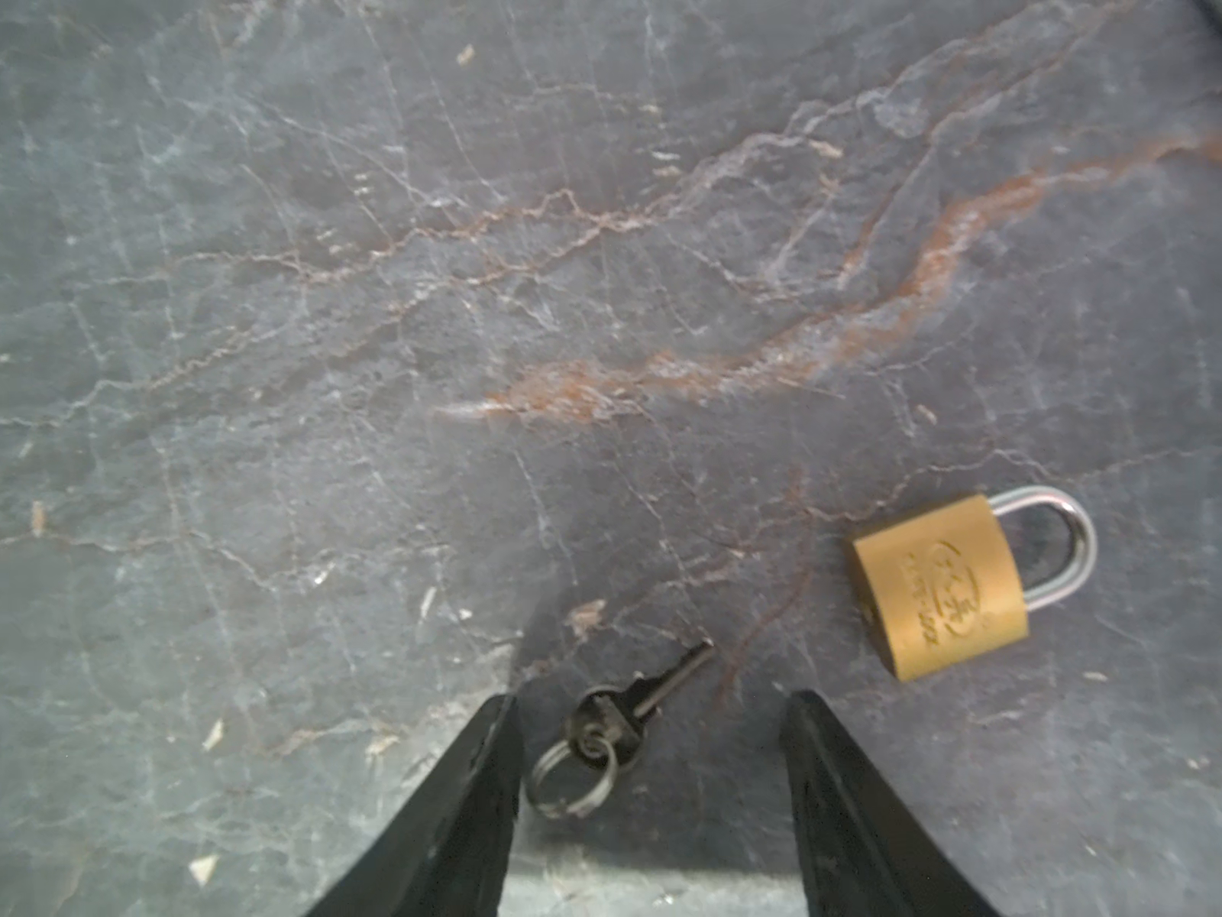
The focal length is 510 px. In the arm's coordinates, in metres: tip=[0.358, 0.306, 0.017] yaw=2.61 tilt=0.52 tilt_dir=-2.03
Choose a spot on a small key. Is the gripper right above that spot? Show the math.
Small key: pixel (615, 714)
Going straight down, the gripper lands at: (652, 722)
Offset right in the picture ≈ -0.007 m
Offset up in the picture ≈ 0.002 m
Picture right, in the arm's axes = (cos(yaw), sin(yaw)) = (cos(2.61), sin(2.61)) = (-0.862, 0.507)
Picture up, in the arm's axes = (-sin(yaw), cos(yaw)) = (-0.507, -0.862)
Move = offset right × picture right + offset up × picture up = -0.007 × (-0.862, 0.507) + 0.002 × (-0.507, -0.862) = (0.005, -0.005) m
Target = tip + move = (0.358, 0.306) + (0.005, -0.005) = (0.363, 0.301) m
Length of the move = √(0.005² + (-0.005)²) = 0.007 m
Lined up (within 0.02 m)? 0.007 < 0.02, so yes
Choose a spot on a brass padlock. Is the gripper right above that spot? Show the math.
Brass padlock: pixel (946, 600)
Going straight down, the gripper lands at: (652, 722)
Offset right in the picture ≈ 0.051 m
Offset up in the picture ≈ 0.024 m
Picture right, in the arm's axes = (cos(yaw), sin(yaw)) = (cos(2.61), sin(2.61)) = (-0.862, 0.507)
Picture up, in the arm's axes = (-sin(yaw), cos(yaw)) = (-0.507, -0.862)
Move = offset right × picture right + offset up × picture up = 0.051 × (-0.862, 0.507) + 0.024 × (-0.507, -0.862) = (-0.056, 0.005) m
Target = tip + move = (0.358, 0.306) + (-0.056, 0.005) = (0.302, 0.311) m
Length of the move = √((-0.056)² + 0.005²) = 0.056 m
Lined up (within 0.02 m)? 0.056 ≥ 0.02, so no
